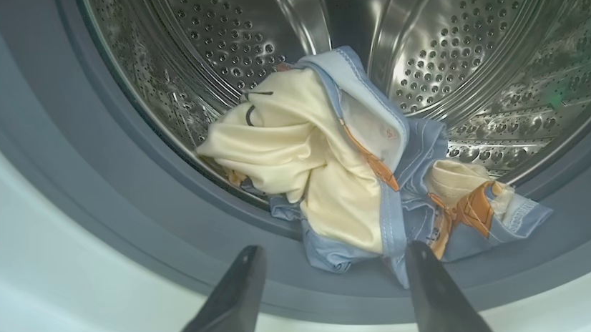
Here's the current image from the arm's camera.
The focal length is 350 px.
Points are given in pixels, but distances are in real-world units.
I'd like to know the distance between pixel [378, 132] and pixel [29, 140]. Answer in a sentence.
A string stretched from pixel [378, 132] to pixel [29, 140] would measure 149 millimetres.
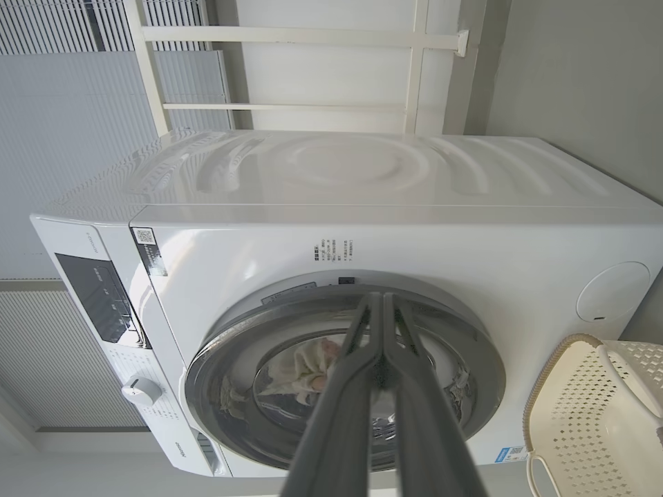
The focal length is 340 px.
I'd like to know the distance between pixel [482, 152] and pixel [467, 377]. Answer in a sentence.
A string stretched from pixel [482, 152] to pixel [467, 377] would measure 381 millimetres.
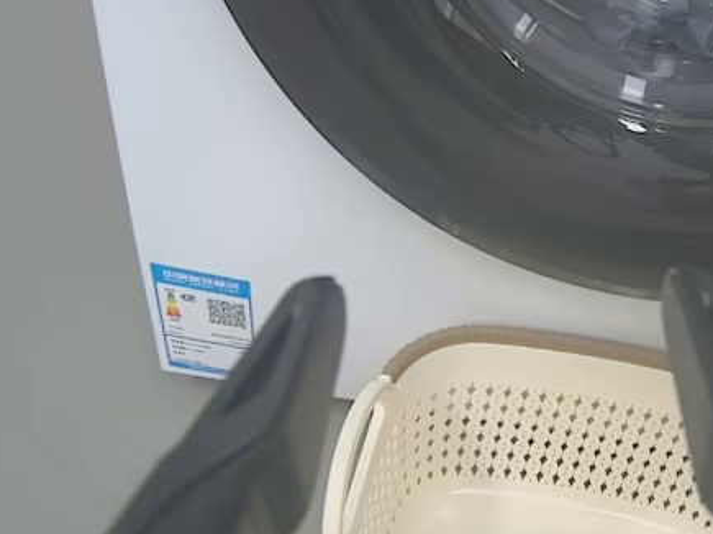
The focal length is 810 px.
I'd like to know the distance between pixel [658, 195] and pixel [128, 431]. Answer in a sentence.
A string stretched from pixel [658, 195] to pixel [128, 431] would measure 407 millimetres.
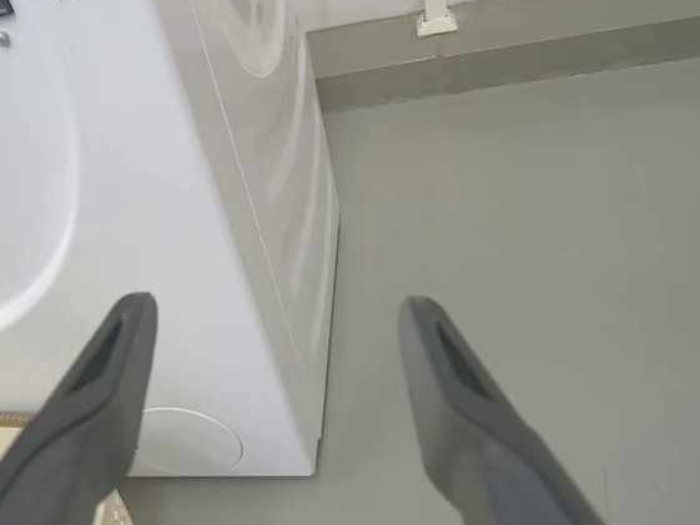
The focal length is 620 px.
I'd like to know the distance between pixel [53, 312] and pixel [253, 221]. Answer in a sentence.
A string stretched from pixel [53, 312] to pixel [253, 221] would measure 158 millimetres.
